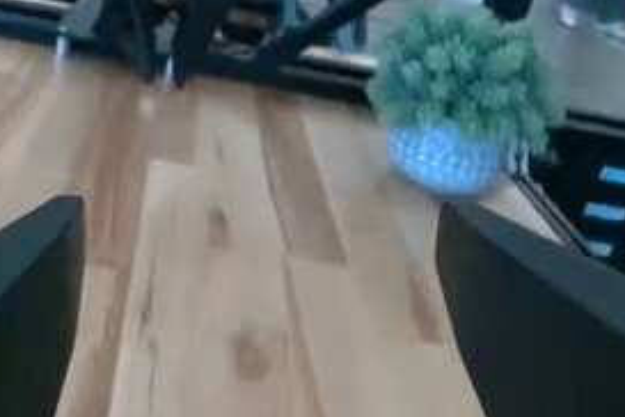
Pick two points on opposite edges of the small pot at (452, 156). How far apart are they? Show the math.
Physical size ~ 8.3 cm
Opposite edges: (390, 160), (504, 160)
Size in the image = 504 - 390 = 114 px
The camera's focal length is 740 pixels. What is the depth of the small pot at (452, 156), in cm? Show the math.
Distance = focal length * physical size / size in the image = 740 * 8.3 / 114 = 53.9 cm
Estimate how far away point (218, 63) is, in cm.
70.3
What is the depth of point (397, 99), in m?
0.55
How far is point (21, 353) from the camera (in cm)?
7.8
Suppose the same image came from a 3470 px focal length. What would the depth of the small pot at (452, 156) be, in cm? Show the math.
Distance = focal length * physical size / size in the image = 3470 * 8.3 / 114 = 252.6 cm
